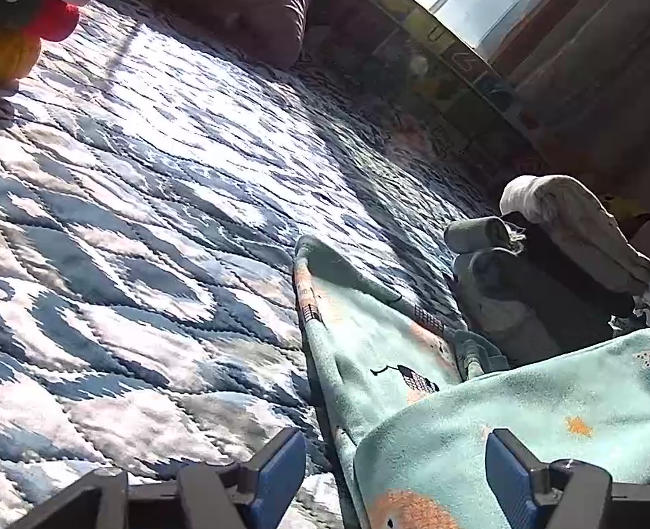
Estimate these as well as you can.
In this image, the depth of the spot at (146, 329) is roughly 0.2 m.
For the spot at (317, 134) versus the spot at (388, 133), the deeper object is the spot at (388, 133).
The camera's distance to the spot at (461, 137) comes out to 1.9 m.
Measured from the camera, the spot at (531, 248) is 0.6 m away.
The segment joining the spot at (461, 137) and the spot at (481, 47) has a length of 0.4 m.
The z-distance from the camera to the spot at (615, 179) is 1.9 m.
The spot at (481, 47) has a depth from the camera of 1.8 m.
